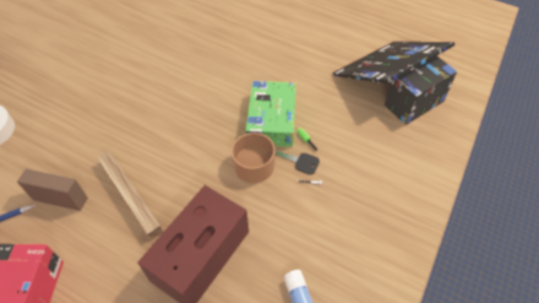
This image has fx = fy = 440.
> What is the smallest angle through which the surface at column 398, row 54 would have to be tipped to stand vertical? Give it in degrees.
54 degrees
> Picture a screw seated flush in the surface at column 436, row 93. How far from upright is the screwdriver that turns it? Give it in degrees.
90 degrees
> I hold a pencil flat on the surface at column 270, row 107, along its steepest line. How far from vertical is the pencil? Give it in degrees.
90 degrees
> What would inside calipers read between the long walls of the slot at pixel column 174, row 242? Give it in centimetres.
0.9 cm
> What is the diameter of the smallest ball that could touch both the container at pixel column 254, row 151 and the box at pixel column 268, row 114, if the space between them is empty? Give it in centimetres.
0.5 cm
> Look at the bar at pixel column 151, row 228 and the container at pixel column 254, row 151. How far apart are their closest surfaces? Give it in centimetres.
10.2 cm
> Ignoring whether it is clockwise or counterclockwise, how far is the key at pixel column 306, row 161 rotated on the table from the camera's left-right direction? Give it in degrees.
25 degrees
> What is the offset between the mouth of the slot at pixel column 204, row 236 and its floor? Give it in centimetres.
0.8 cm
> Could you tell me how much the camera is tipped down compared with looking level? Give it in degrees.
56 degrees
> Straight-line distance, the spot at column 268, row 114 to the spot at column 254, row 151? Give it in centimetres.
4.9 cm
